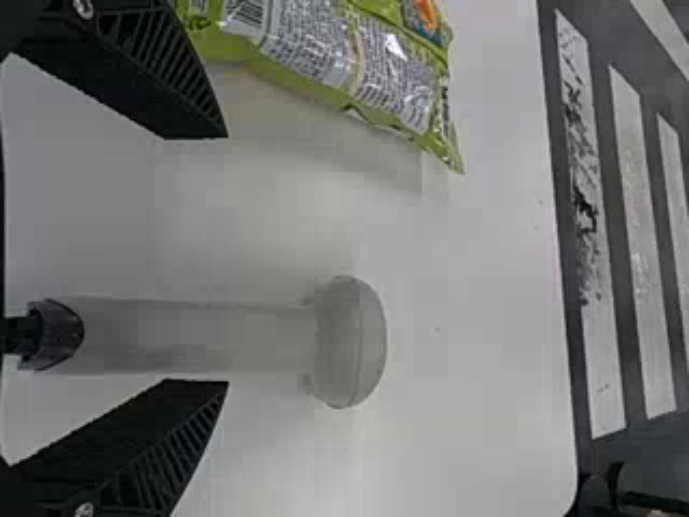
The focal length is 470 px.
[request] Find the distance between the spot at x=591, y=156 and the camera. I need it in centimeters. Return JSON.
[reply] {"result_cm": 248.1}
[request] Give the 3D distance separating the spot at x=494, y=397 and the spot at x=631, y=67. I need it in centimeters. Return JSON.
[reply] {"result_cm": 375.5}
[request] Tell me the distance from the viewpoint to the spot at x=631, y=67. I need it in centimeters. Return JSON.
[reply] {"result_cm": 320.3}
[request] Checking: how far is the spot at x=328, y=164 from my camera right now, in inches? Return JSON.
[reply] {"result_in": 12.6}
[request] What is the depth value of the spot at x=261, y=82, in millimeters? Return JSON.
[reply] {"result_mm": 297}
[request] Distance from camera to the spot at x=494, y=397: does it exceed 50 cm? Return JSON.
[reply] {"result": false}
